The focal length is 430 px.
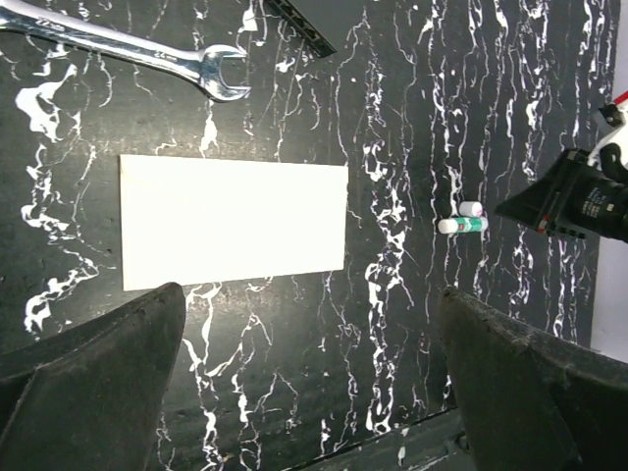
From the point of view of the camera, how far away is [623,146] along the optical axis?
451 mm

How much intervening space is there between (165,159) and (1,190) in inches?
4.56

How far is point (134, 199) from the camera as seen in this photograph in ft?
1.125

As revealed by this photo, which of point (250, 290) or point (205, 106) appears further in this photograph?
point (250, 290)

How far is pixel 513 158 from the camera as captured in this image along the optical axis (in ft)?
1.972

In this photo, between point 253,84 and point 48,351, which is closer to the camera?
point 48,351

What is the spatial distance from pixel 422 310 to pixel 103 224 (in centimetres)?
37.7

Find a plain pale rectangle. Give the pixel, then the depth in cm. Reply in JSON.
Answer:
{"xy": [235, 222], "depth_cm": 38.9}

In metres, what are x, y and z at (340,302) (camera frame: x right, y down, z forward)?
(0.030, 0.074, 0.464)

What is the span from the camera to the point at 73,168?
1.045 ft

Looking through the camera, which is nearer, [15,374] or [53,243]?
[15,374]

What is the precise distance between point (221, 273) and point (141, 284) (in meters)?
0.069

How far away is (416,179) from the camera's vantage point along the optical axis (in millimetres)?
505

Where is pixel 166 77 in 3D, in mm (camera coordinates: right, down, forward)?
(-121, -130, 347)

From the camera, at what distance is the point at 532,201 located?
1.648 ft

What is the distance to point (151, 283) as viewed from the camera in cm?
35.7

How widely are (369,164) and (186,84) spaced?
0.675ft

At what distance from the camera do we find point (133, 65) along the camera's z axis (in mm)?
333
